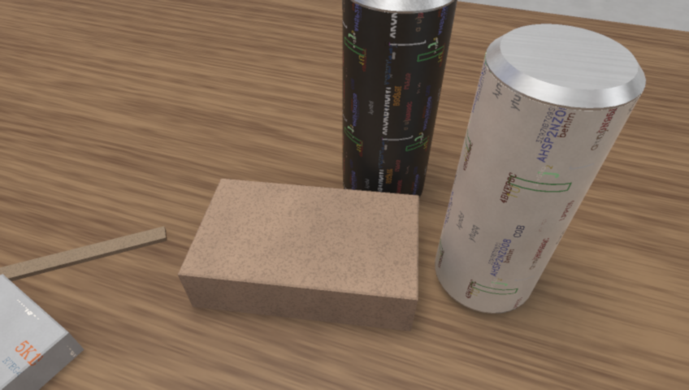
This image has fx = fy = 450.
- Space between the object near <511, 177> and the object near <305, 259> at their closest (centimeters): 1.2 cm
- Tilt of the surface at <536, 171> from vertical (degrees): 0 deg
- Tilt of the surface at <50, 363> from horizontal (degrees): 90 deg
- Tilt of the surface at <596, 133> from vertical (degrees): 0 deg
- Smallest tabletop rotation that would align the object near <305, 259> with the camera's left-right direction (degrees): 7 deg
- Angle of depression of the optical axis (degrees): 46 deg
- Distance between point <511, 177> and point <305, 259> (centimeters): 10.4 cm
